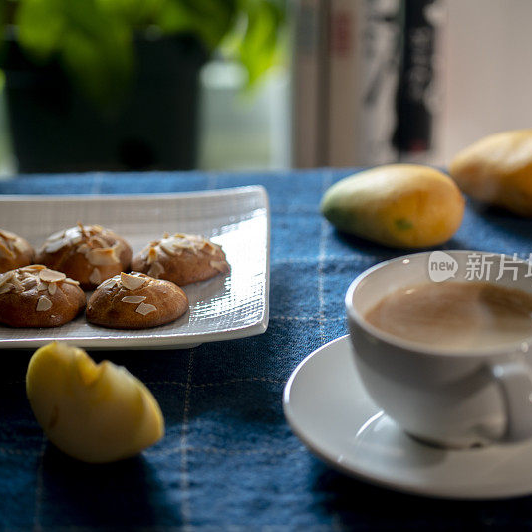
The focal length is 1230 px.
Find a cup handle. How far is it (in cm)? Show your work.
Position in the image: (519, 399)
Endpoints: (513, 360), (525, 439)
Apparent size = sqrt((525 - 513)**2 + (439 - 360)**2) = 80 px
True size ~ 3.3 cm
Distance = focal length * true size / apparent size = 1230 * 3.3 / 80 = 50.7 cm
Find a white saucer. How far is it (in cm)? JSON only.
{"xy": [460, 473], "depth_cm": 52.2}
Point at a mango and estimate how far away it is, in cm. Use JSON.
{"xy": [528, 172], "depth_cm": 81.6}
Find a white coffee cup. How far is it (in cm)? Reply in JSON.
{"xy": [468, 373], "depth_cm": 51.1}
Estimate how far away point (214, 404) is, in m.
0.61
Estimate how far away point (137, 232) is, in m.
0.80
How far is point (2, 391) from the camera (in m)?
0.62
